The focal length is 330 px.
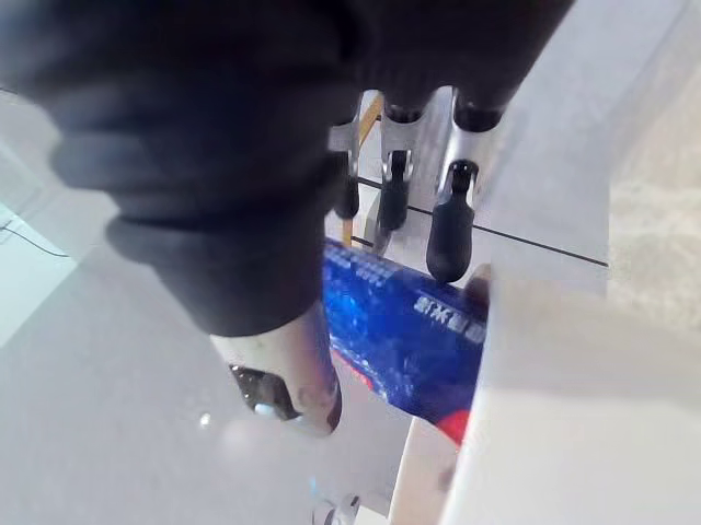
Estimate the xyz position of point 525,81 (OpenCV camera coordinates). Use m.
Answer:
(0.186, -0.196, 0.336)

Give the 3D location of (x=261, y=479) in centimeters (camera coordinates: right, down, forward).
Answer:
(-21.8, 55.8, 89.3)

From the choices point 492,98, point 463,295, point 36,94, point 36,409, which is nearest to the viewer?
point 36,94

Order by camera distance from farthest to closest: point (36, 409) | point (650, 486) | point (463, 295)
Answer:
point (36, 409) > point (463, 295) > point (650, 486)

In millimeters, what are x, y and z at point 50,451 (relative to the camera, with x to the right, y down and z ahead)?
(-785, 480, 876)

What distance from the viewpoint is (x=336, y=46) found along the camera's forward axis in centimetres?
5.1

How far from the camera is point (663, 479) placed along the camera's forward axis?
2.50 inches

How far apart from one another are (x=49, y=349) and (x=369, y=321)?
4.016 ft

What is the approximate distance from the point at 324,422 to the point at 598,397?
0.070 m

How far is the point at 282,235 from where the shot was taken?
62mm

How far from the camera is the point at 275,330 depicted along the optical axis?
7.7cm

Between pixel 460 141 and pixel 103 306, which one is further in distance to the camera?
pixel 103 306

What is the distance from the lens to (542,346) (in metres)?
0.083

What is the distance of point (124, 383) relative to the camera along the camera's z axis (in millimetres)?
942

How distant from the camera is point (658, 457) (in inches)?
2.60

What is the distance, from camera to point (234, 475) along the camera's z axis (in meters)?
0.892

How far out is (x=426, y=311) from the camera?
4.19 inches

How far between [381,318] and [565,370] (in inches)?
2.16

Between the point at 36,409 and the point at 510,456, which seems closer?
the point at 510,456

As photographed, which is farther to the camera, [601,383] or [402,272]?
[402,272]

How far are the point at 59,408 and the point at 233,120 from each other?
4.019 ft
